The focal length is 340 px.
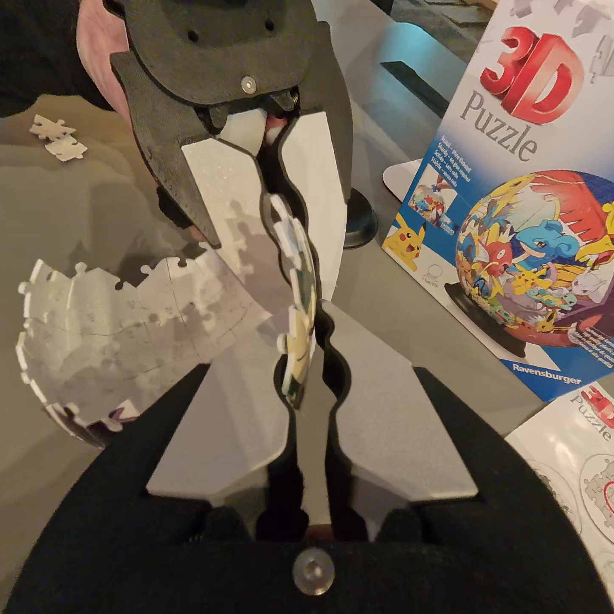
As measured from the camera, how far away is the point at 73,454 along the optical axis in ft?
0.624

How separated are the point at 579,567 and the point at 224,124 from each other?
0.165 metres

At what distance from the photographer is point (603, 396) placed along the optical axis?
0.901 ft

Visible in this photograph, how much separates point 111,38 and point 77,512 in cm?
17.8

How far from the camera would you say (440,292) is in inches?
11.72

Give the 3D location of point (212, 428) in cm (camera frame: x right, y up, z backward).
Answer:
(-2.1, -2.7, -7.5)

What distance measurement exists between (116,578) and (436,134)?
10.88 inches

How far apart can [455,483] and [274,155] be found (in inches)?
5.71

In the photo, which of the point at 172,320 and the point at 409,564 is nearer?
the point at 409,564

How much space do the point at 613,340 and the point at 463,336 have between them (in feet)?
0.321

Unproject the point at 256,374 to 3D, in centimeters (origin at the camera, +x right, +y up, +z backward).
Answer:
(-1.3, -1.9, -9.1)

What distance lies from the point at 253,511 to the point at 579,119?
0.232 meters

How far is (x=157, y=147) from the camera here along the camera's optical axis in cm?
13.6

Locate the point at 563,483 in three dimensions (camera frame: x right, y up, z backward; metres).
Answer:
(0.179, -0.124, -0.226)

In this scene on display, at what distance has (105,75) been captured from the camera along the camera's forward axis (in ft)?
0.529

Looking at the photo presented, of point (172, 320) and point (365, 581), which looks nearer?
point (365, 581)

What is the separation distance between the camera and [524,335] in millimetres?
252

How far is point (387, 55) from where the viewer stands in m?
0.596

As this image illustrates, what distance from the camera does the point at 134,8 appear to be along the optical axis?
0.125 metres

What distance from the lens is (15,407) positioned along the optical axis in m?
0.200
